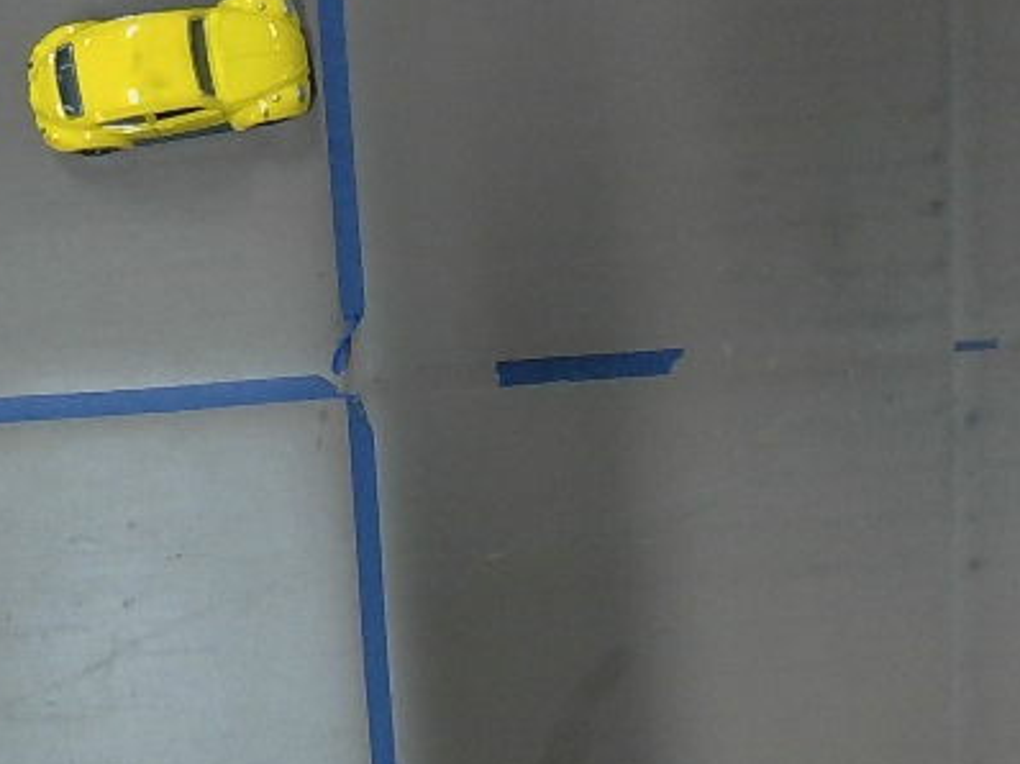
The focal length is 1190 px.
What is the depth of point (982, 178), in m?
0.47
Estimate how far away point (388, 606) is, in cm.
49.0
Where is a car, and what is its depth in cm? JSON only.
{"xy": [142, 78], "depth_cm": 43.0}
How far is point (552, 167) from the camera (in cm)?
46.9
